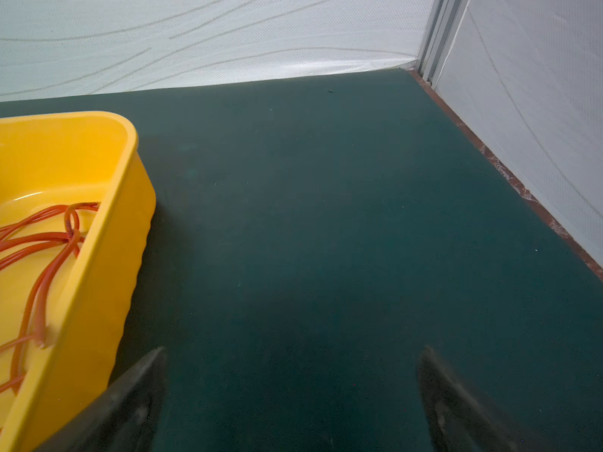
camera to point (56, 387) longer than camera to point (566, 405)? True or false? False
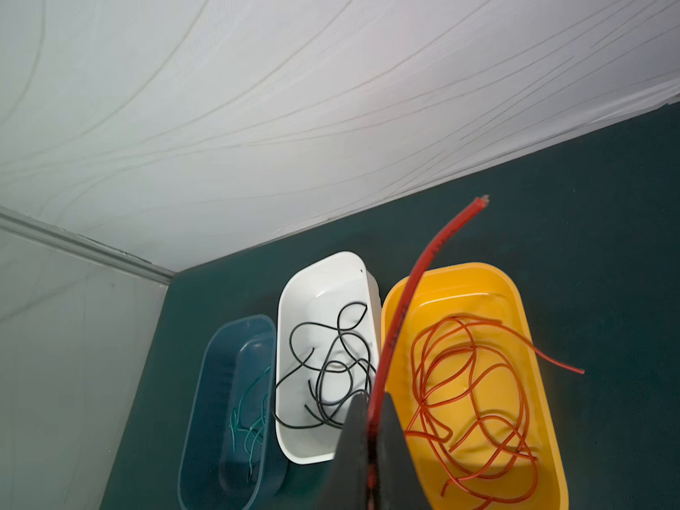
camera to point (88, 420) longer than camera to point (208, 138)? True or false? True
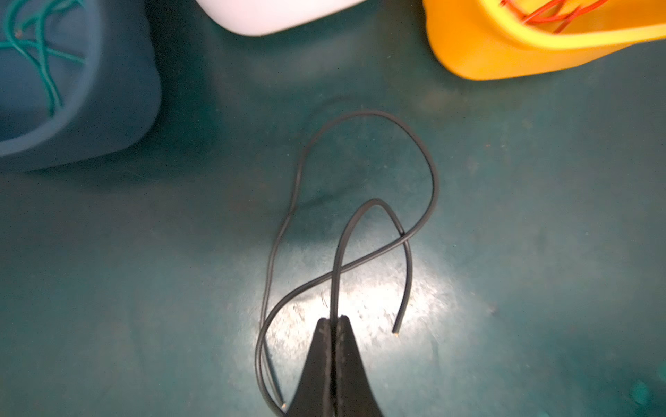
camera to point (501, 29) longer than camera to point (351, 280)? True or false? False
